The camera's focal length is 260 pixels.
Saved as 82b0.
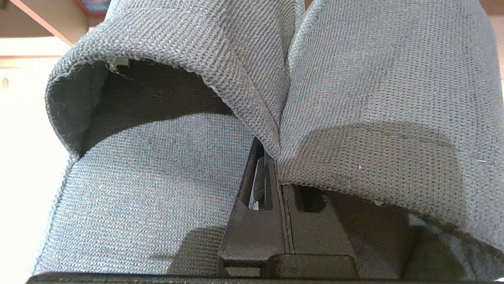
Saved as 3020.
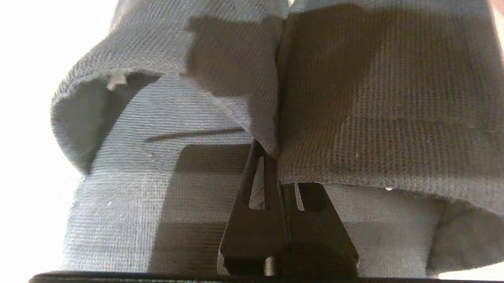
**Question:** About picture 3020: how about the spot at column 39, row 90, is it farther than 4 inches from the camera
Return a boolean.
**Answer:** True

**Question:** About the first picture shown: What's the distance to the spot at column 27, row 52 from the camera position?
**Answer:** 25.5 inches

